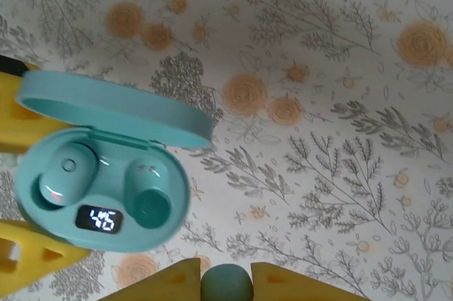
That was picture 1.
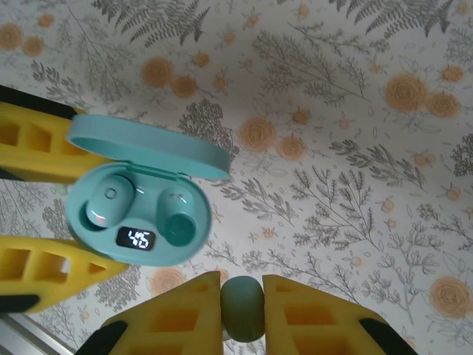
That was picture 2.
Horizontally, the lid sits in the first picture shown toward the left.
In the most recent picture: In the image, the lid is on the left.
